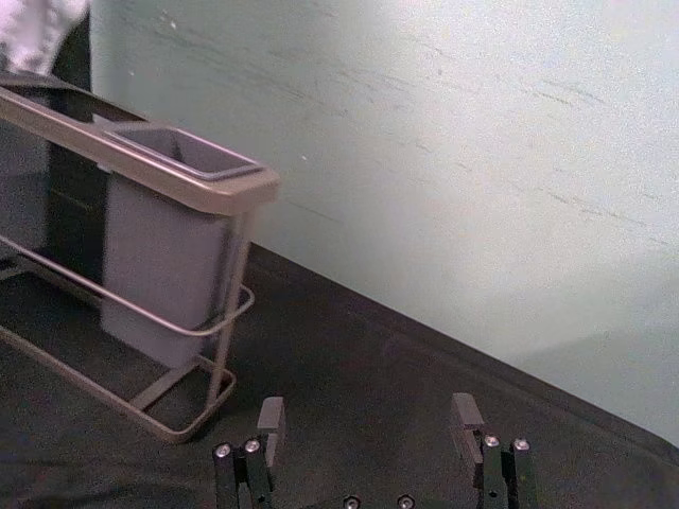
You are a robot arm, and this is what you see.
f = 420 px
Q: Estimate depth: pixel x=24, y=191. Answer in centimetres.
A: 26.9 cm
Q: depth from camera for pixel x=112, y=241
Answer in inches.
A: 8.7 in
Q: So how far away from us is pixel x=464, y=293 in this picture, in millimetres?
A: 746 mm
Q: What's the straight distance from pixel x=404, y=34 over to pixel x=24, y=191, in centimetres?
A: 56.9 cm
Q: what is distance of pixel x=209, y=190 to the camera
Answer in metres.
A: 0.179 m
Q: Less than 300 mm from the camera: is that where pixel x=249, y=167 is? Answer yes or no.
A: Yes
